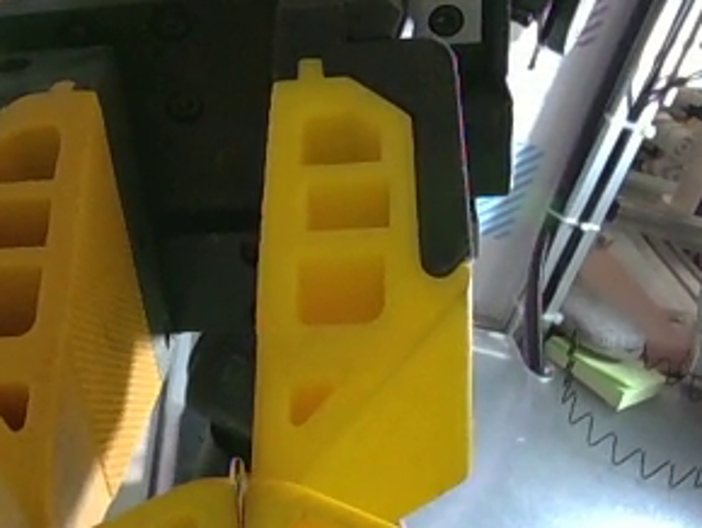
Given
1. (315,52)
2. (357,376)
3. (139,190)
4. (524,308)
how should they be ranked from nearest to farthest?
(357,376)
(315,52)
(139,190)
(524,308)

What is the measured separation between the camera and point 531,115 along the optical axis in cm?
77.0

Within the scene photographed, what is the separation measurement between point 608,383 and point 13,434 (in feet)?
2.441

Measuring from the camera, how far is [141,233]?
0.527 ft

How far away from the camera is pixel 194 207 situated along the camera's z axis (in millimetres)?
168

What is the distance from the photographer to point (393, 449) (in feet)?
0.357

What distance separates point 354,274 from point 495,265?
722 mm

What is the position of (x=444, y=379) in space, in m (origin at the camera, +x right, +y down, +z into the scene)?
(0.010, 0.013, 0.112)

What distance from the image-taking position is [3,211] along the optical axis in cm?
12.4

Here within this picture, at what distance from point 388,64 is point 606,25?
25.62 inches

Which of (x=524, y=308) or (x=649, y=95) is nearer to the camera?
(x=649, y=95)

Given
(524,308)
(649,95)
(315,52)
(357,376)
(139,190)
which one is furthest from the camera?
(524,308)

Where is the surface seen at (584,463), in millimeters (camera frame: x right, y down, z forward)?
(164, 140, 716)

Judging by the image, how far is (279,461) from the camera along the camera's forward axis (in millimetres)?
100

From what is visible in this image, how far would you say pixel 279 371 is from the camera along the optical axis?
0.106m

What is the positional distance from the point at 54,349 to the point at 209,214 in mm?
62

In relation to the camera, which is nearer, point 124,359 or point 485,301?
point 124,359

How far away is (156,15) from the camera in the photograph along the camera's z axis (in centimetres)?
14.8

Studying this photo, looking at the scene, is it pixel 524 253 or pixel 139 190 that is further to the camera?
pixel 524 253

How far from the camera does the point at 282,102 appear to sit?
131 millimetres

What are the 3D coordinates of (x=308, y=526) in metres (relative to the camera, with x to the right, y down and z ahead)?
(-0.004, 0.022, 0.084)

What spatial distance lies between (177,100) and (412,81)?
44 millimetres

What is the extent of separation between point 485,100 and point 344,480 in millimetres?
88
